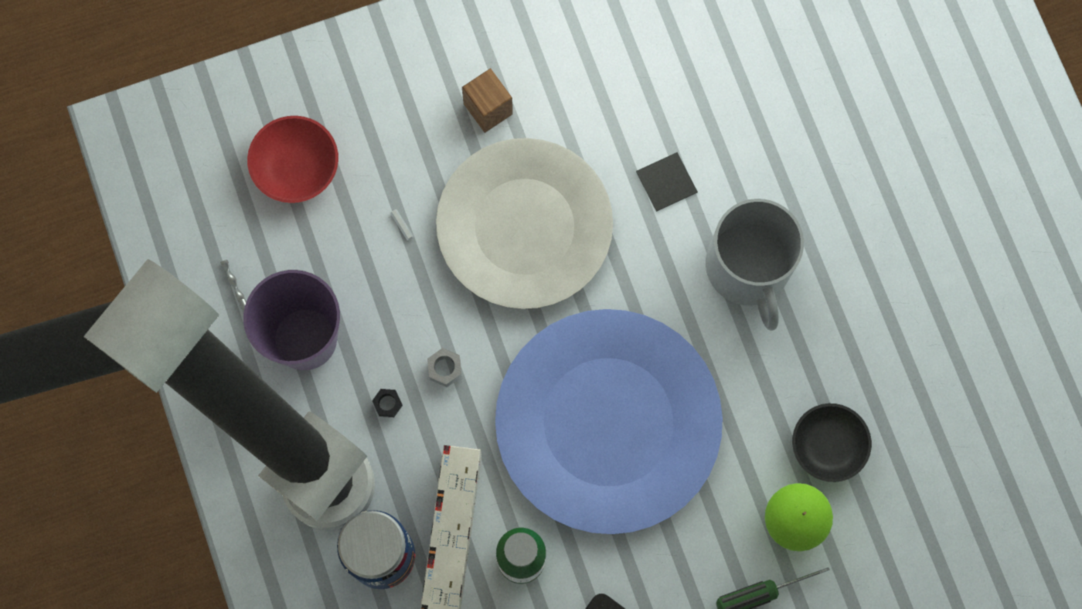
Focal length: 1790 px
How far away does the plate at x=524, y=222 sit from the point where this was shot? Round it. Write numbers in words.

Six feet

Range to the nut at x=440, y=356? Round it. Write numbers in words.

Six feet

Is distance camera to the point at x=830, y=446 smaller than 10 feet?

Yes

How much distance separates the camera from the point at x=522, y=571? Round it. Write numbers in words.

Five feet

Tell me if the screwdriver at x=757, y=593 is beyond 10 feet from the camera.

No

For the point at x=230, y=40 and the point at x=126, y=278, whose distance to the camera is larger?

The point at x=230, y=40

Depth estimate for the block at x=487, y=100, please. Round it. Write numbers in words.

Six feet

